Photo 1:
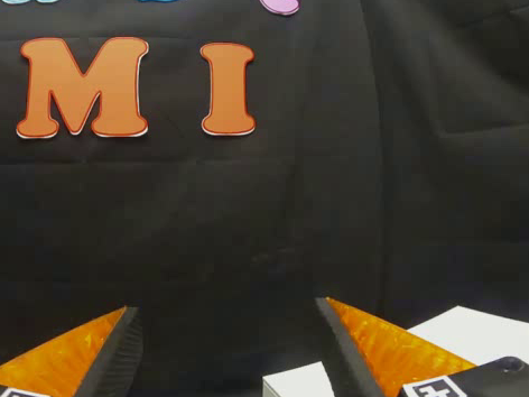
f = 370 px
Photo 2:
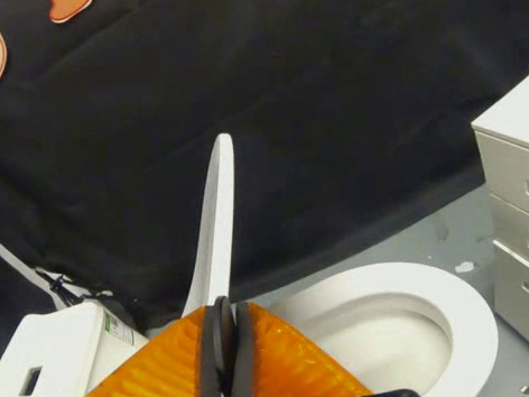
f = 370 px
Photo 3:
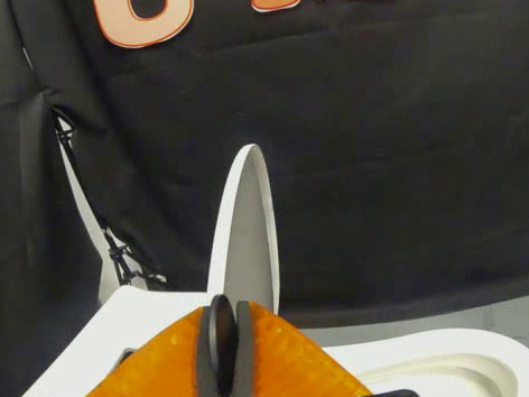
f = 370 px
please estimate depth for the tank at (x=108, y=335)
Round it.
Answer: 49 cm.
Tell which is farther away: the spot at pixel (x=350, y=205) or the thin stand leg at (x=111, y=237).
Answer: The thin stand leg at (x=111, y=237).
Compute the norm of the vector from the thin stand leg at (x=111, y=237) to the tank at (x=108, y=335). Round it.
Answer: 86 cm.
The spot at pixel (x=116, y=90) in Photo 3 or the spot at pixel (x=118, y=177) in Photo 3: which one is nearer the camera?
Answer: The spot at pixel (x=116, y=90) in Photo 3.
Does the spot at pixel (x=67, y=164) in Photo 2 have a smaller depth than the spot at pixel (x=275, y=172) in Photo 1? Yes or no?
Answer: Yes.
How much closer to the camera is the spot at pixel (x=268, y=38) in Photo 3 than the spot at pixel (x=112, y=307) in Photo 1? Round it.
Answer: 17 cm.
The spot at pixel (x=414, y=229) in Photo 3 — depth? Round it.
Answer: 112 cm.
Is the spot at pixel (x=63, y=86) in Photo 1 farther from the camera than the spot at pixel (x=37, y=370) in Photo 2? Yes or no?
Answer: Yes.
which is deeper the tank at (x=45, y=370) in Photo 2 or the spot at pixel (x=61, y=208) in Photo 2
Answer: The spot at pixel (x=61, y=208) in Photo 2.
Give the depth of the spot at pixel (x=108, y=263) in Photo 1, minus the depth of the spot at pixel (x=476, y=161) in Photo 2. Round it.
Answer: -21 cm.
